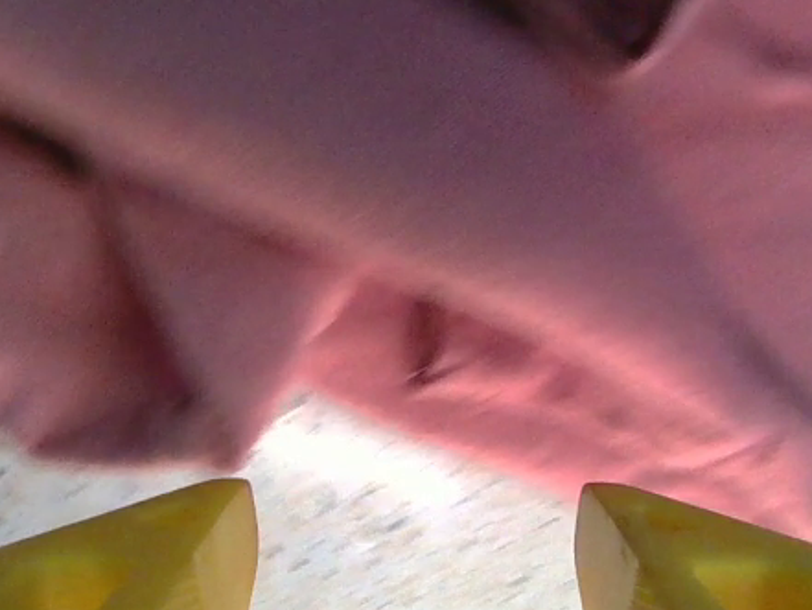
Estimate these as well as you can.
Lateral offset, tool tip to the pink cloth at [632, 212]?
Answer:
That's 4.2 cm to the right.
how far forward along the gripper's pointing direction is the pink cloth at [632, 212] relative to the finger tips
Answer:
Around 6.1 cm forward.
